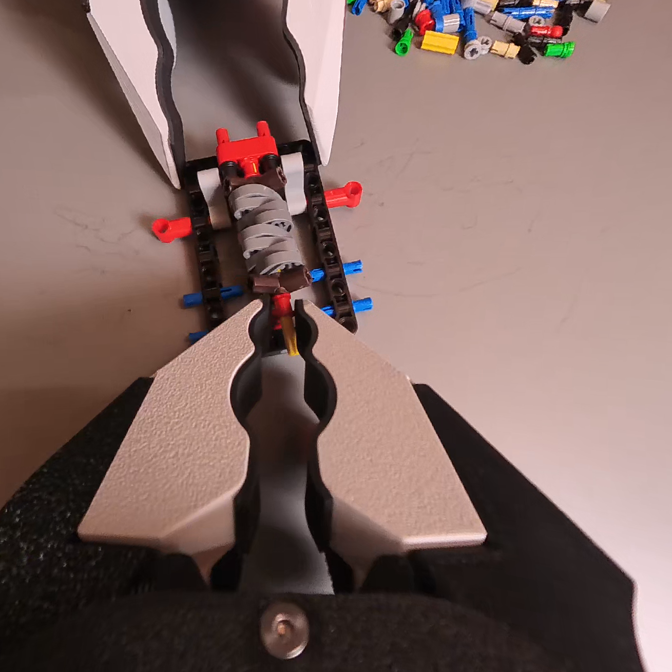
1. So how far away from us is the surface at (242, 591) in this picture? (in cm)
13.7
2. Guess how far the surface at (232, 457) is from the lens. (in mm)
74
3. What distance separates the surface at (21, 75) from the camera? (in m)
0.188
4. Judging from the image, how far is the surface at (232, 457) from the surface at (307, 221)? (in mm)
127
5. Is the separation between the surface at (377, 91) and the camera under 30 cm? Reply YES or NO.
YES
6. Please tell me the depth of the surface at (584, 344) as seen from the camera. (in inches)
7.0
